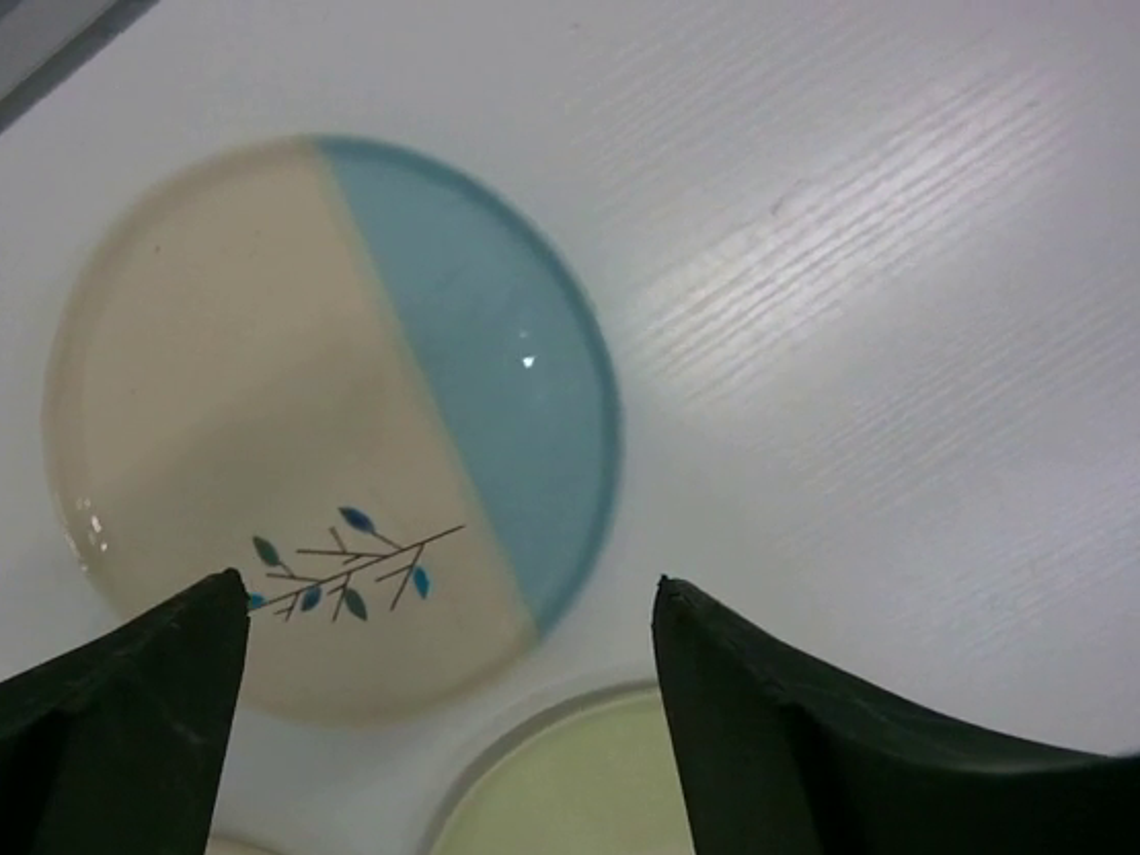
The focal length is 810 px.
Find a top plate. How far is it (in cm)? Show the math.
Location: (333, 385)
Edges: (97, 256), (575, 591)
Size in pixels = √((575 - 97)² + (591 - 256)²) = 584 px
True size ≈ 21.1 cm
Depth = focal length × true size / size in pixels = 810 × 21.1 / 584 = 29.3 cm
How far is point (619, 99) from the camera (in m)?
0.265
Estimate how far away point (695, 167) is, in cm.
26.7
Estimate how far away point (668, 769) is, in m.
0.301
